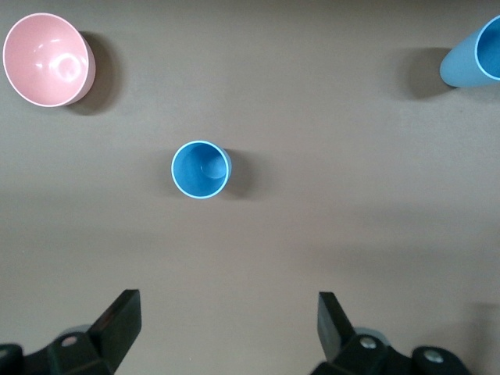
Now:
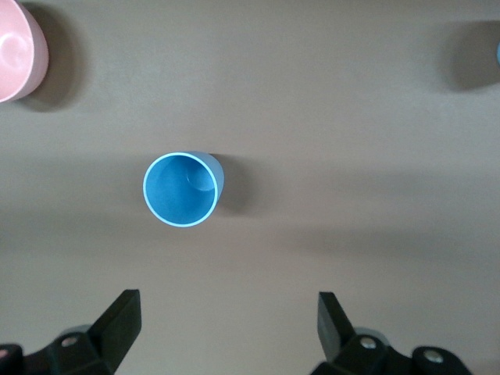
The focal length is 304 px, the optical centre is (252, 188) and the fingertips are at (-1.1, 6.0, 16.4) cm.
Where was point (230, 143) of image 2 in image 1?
[236, 139]
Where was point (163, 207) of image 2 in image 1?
[184, 183]
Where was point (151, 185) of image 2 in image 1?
[177, 166]
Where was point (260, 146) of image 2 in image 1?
[260, 142]
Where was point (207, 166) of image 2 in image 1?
[222, 151]
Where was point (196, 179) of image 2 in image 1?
[208, 168]
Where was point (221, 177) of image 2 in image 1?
[230, 165]
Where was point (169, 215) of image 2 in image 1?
[188, 189]
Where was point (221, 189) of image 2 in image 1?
[229, 175]
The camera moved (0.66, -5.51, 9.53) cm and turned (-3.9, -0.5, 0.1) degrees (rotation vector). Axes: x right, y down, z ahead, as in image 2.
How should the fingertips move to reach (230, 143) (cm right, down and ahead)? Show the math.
In image 1: (236, 139)
Lens distortion: small
Without the rotation = (236, 139) rotated by (3.9, 0.5, -0.1) degrees = (238, 118)
Parallax in y = 118 - 143 = -25 px
Pixels from centre = 118 - 188 = -70 px
Depth = (focal length · move down - pixels from centre · move ahead) / parallax = (304 · (-5.51) - (-70) · 9.53) / (-25) = (-1675.04 - (-667.1)) / (-25) = -1007.94 / (-25) = 40.3 cm
Right of the camera = (x - centre x) · depth / focal length = (230 - 252) · 40.3 / 304 = -2.9 cm
Down from the camera = (y - centre y) · depth / focal length = (143 - 188) · 40.3 / 304 = -6.0 cm
Offset = (right, down, depth) - fingertips = (-2.9, -6.0, 40.3) - (-1.1, 6.0, 16.4) = (-1.8, -12.0, 23.9) cm
Between the fingers? no
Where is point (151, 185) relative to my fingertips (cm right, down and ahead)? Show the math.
In image 1: (177, 166)
Lens distortion: small
Without the rotation = (177, 166) rotated by (3.9, 0.5, -0.1) degrees = (179, 145)
Parallax in y = 145 - 185 = -40 px
Pixels from centre = 145 - 188 = -43 px
Depth = (focal length · move down - pixels from centre · move ahead) / parallax = (304 · (-5.51) - (-43) · 9.53) / (-40) = (-1675.04 - (-409.79)) / (-40) = -1265.25 / (-40) = 31.6 cm
Right of the camera = (x - centre x) · depth / focal length = (151 - 252) · 31.6 / 304 = -10.5 cm
Down from the camera = (y - centre y) · depth / focal length = (185 - 188) · 31.6 / 304 = -0.3 cm
Offset = (right, down, depth) - fingertips = (-10.5, -0.3, 31.6) - (-1.1, 6.0, 16.4) = (-9.4, -6.3, 15.2) cm
Between the fingers? no
